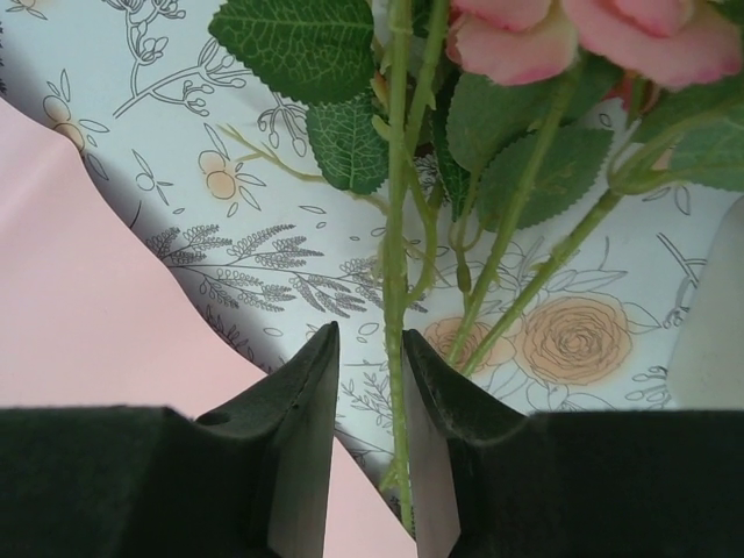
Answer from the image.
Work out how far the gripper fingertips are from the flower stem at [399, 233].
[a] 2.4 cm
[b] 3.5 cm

b

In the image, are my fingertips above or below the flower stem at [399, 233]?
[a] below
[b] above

a

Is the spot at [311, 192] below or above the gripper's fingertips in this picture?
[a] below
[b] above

b

